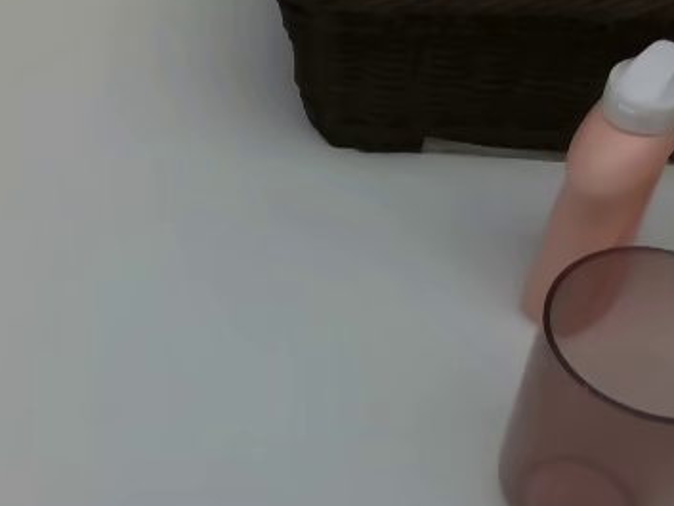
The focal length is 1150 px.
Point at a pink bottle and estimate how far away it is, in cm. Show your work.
Position in the image: (625, 142)
Opposite edges: (566, 165), (648, 201)
Size in pixels = √((648 − 566)² + (201 − 165)²) = 90 px
Physical size ≈ 3.2 cm
Depth = focal length × physical size / size in pixels = 1150 × 3.2 / 90 = 40.9 cm
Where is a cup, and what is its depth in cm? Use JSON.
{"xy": [655, 352], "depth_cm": 37.8}
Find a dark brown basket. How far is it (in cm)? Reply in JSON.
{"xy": [482, 29], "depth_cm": 45.6}
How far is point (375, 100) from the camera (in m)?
0.497
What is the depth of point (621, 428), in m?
0.335
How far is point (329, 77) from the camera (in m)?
0.489
